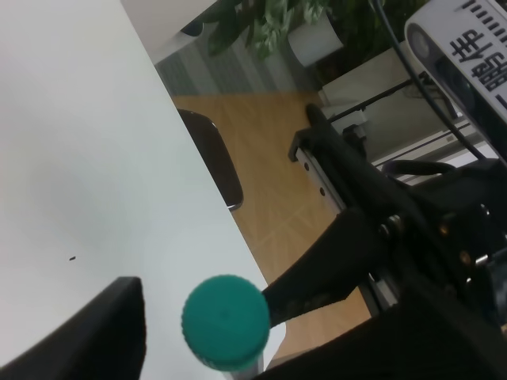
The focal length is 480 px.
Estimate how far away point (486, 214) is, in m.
0.181
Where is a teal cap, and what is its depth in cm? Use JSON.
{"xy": [226, 313], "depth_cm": 11.7}
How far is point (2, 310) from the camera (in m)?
0.316
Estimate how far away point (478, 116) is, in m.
0.167
